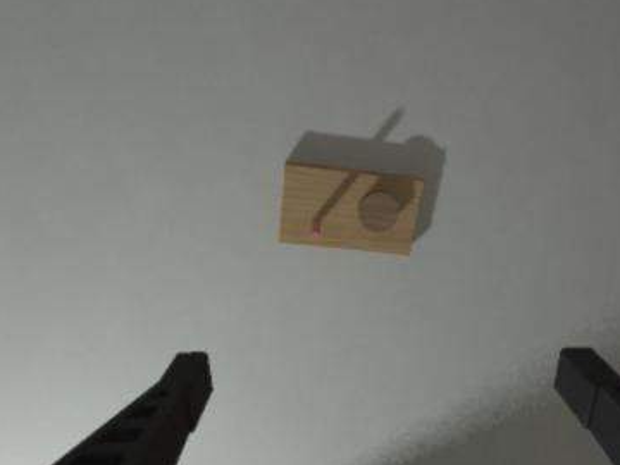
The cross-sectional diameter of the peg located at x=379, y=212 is 2.3 cm.
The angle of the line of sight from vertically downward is 19°.
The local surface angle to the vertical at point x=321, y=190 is 90°.
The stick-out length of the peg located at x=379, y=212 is 0.7 cm.
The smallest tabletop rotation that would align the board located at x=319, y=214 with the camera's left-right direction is 6°.
